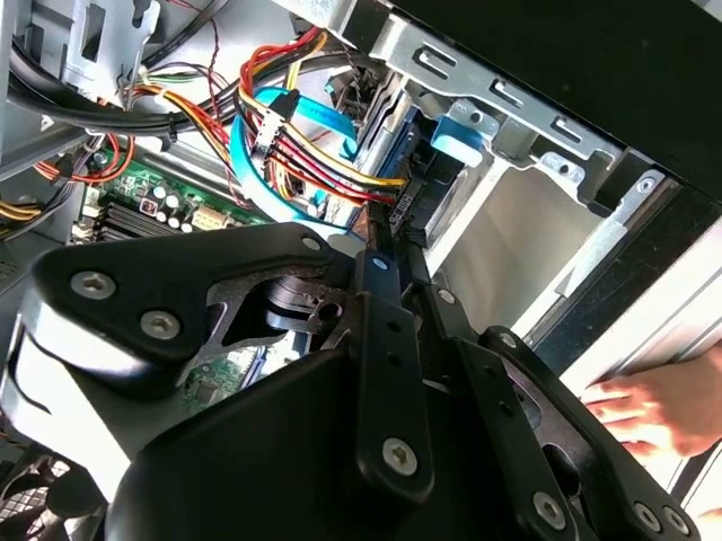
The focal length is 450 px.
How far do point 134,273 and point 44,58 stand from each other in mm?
281

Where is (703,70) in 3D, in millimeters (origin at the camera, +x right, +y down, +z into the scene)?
(93, -53, 119)

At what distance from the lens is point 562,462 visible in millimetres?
96

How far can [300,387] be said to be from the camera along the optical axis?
0.077m

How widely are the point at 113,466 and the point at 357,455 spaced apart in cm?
3.5

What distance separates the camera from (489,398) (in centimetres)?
8.5

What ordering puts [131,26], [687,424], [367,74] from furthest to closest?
[687,424] → [367,74] → [131,26]

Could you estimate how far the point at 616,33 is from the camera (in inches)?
4.53

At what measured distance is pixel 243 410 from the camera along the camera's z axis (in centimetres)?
6.7

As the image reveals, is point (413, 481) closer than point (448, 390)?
Yes

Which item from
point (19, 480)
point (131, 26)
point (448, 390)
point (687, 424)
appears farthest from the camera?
point (687, 424)

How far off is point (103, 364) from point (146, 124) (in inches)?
8.08

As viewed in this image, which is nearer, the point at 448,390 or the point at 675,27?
the point at 448,390

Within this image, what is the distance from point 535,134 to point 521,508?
12.3 centimetres

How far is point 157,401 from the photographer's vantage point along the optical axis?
6.9 centimetres

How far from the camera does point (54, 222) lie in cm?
33.1

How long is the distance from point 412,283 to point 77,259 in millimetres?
85

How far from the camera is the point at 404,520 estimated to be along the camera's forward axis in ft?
0.200

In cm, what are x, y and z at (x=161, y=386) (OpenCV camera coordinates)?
(-3.0, 1.8, 6.8)

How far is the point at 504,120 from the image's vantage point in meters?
0.147

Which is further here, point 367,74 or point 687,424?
point 687,424

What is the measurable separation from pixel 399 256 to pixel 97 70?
0.640 feet

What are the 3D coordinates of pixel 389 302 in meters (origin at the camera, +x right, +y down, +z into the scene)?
(0.007, 0.008, 0.100)
